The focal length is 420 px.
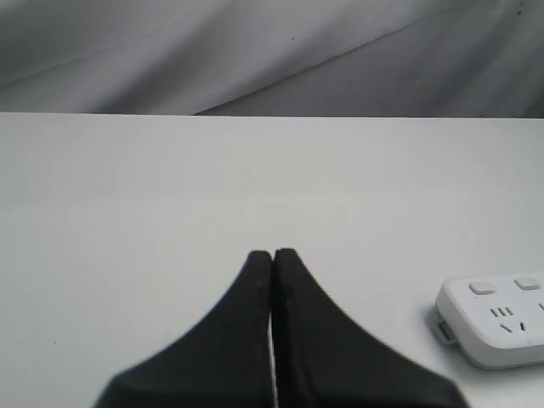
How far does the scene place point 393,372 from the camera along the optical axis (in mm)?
62

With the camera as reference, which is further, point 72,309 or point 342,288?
point 342,288

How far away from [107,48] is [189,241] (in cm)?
56.5

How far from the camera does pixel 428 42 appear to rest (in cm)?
93.4

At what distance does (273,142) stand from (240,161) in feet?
0.252

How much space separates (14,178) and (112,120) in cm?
19.1

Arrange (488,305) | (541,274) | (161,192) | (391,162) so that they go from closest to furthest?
(488,305) < (541,274) < (161,192) < (391,162)

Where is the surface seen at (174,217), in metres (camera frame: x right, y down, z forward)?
(-0.103, 0.034, 0.449)

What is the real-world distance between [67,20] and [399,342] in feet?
2.567

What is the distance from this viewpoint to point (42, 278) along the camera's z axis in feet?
1.200

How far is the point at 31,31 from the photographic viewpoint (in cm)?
77.9

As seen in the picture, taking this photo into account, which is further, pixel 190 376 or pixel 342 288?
pixel 342 288

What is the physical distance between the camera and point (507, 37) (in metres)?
0.960

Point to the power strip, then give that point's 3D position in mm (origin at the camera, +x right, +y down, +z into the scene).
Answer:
(497, 319), at (167, 99, 311)

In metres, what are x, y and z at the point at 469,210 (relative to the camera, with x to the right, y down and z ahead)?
(0.230, 0.029, 0.488)

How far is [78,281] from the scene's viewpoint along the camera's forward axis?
364 millimetres

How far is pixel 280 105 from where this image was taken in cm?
95.0

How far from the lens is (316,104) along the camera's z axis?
3.164 ft
